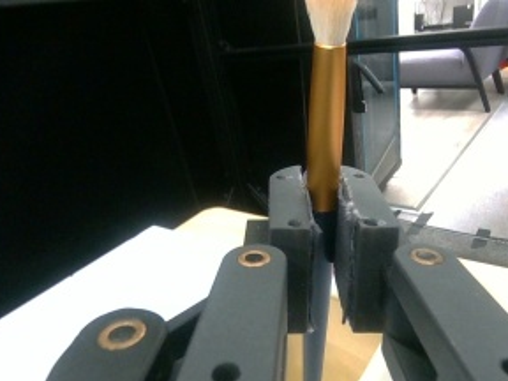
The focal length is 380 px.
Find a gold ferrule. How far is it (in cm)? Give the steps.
Position in the image: (328, 57)
Opposite edges: (321, 211), (330, 47)
Size in pixels = sqrt((330 - 321)^2 + (211 - 47)^2) = 164 px
Actual size: about 4.3 cm
Depth = focal length * actual size / size in pixels = 380 * 4.3 / 164 = 10.0 cm
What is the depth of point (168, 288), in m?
0.408
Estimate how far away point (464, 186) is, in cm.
197.5
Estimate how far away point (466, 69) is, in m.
2.950
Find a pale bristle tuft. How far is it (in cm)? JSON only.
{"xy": [325, 27], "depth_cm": 9.3}
